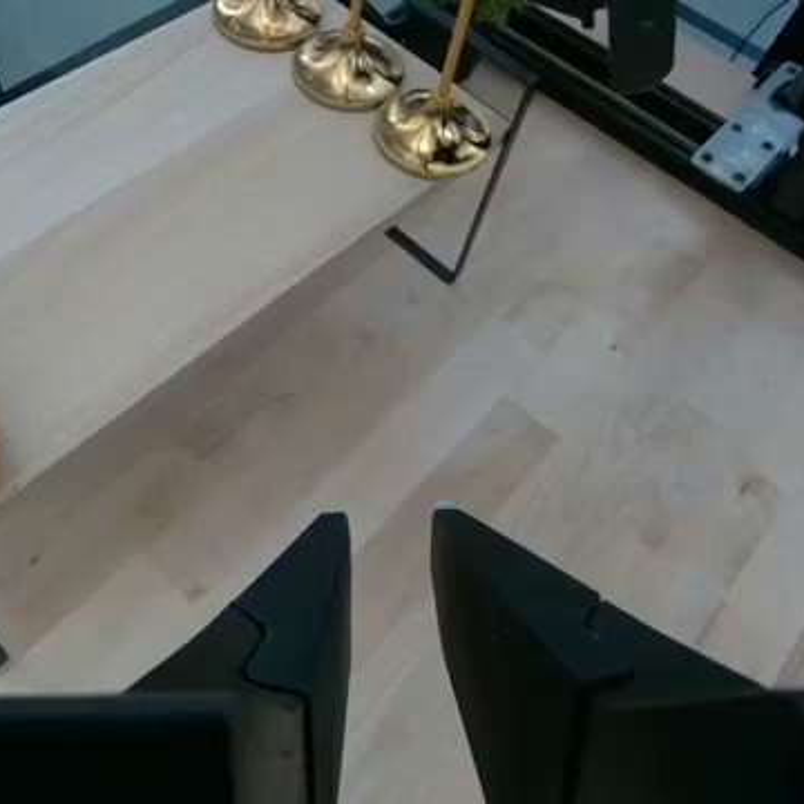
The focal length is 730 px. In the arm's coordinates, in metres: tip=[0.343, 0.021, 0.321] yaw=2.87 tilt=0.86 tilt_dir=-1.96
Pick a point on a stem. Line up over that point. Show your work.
Stem: at (458, 36)
Spot straight below the gripper: (255, 730)
Gap right in the picture: about 0.082 m
Gap up in the picture: about 0.327 m
Picture right, in the arm's axes = (cos(yaw), sin(yaw)) = (cos(2.87), sin(2.87)) = (-0.963, 0.268)
Picture up, in the arm's axes = (-sin(yaw), cos(yaw)) = (-0.268, -0.963)
Move = gap right * picture right + gap up * picture up = 0.082 * (-0.963, 0.268) + 0.327 * (-0.268, -0.963) = (-0.167, -0.293) m
Goal = tip + move = (0.343, 0.021) + (-0.167, -0.293) = (0.176, -0.272) m
Distance to move = sqrt((-0.167)^2 + (-0.293)^2) = 0.337 m
Lined up already (within 0.02 m)? 0.337 >= 0.02, so no
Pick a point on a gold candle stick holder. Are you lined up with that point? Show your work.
Gold candle stick holder: at (429, 132)
Spot straight below the gripper: (255, 730)
Gap right in the picture: about 0.073 m
Gap up in the picture: about 0.291 m
Picture right, in the arm's axes = (cos(yaw), sin(yaw)) = (cos(2.87), sin(2.87)) = (-0.963, 0.268)
Picture up, in the arm's axes = (-sin(yaw), cos(yaw)) = (-0.268, -0.963)
Move = gap right * picture right + gap up * picture up = 0.073 * (-0.963, 0.268) + 0.291 * (-0.268, -0.963) = (-0.148, -0.261) m
Goal = tip + move = (0.343, 0.021) + (-0.148, -0.261) = (0.195, -0.240) m
Distance to move = sqrt((-0.148)^2 + (-0.261)^2) = 0.300 m
Lined up (within 0.02 m)? 0.300 >= 0.02, so no
